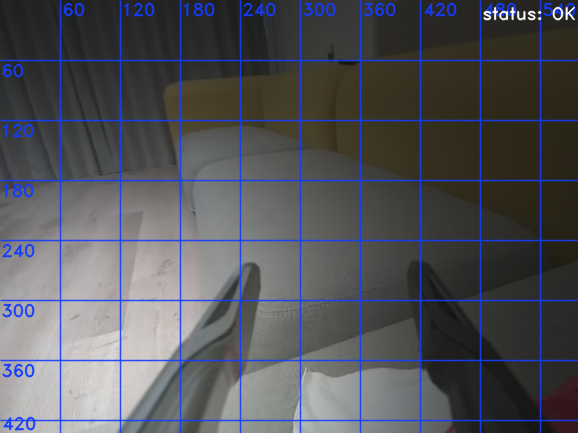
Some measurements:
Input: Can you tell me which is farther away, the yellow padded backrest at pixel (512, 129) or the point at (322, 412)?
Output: the yellow padded backrest at pixel (512, 129)
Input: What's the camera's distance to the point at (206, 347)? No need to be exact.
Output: approximately 0.08 meters
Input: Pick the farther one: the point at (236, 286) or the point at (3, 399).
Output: the point at (3, 399)
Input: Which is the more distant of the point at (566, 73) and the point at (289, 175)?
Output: the point at (289, 175)
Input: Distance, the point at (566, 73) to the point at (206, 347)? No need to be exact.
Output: approximately 0.77 meters
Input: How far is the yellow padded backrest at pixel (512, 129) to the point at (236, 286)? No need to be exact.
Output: approximately 0.79 meters
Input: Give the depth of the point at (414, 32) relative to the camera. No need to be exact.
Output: approximately 1.43 meters
